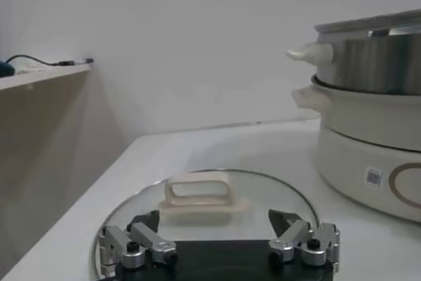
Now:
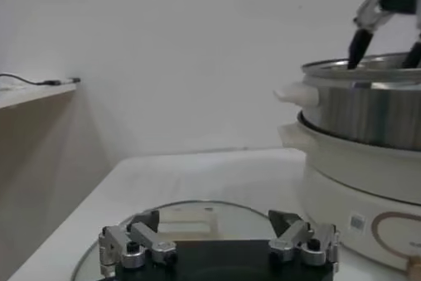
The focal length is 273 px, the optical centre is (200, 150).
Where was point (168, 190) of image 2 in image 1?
[183, 162]
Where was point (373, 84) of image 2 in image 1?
[391, 31]
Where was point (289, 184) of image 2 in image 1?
[304, 152]
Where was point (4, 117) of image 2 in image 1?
[22, 100]
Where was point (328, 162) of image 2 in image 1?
[344, 120]
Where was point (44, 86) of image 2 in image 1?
[59, 67]
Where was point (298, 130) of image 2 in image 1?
[312, 91]
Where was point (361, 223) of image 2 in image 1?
[378, 177]
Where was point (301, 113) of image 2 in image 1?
[315, 75]
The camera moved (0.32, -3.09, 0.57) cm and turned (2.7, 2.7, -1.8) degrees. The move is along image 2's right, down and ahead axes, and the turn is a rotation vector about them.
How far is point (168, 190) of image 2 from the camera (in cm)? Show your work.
Same point in image 1: (183, 162)
Lens distortion: small
Corrected for the turn = (183, 162) rotated by (-2.7, -2.7, 1.8) degrees = (169, 174)
Shift in y = 174 − 190 = -16 px
Pixels from centre = 174 − 150 = 24 px
Depth = (focal length × move down − pixels from centre × move ahead) / shift = (273 × (-3.09) − 24 × 0.57) / (-16) = (-843.57 − 13.68) / (-16) = -857.25 / (-16) = 53.6 cm
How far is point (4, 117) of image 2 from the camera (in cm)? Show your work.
Same point in image 1: (22, 100)
Lens distortion: small
Corrected for the turn = (22, 100) rotated by (-2.7, -2.7, 1.8) degrees = (6, 106)
Shift in y = 106 − 117 = -11 px
Pixels from centre = 106 − 150 = -44 px
Depth = (focal length × move down − pixels from centre × move ahead) / shift = (273 × (-3.09) − (-44) × 0.57) / (-11) = (-843.57 − (-25.08)) / (-11) = -818.49 / (-11) = 74.4 cm
